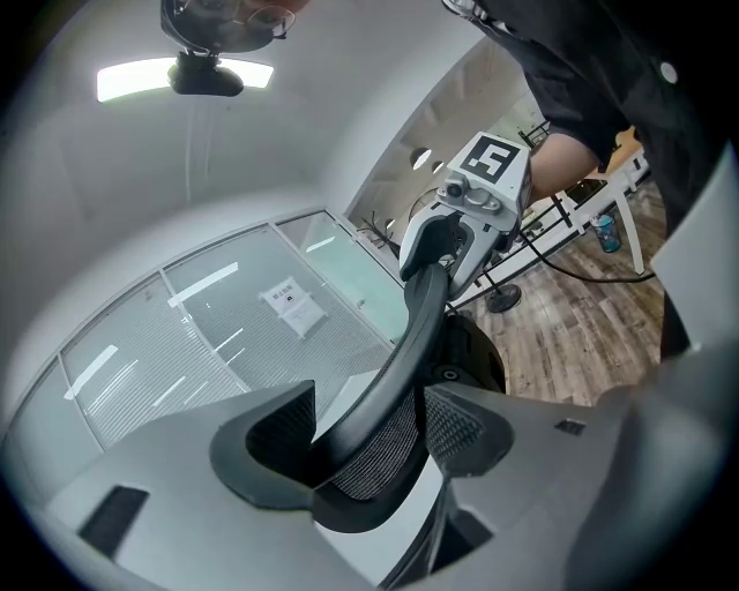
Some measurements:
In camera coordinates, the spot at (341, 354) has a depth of 53.0 in.
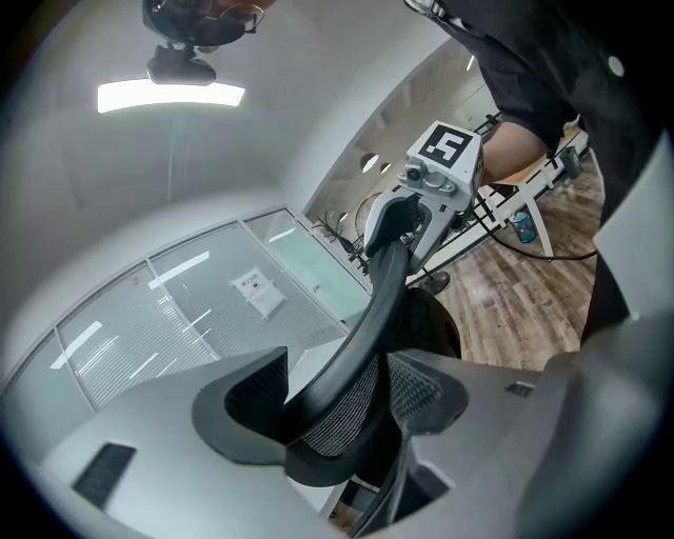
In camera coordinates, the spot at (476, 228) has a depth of 67.1 in.
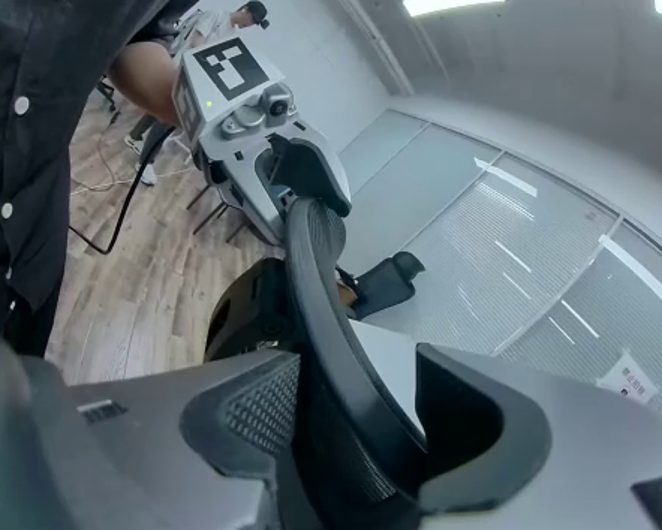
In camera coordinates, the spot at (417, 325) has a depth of 57.4 in.
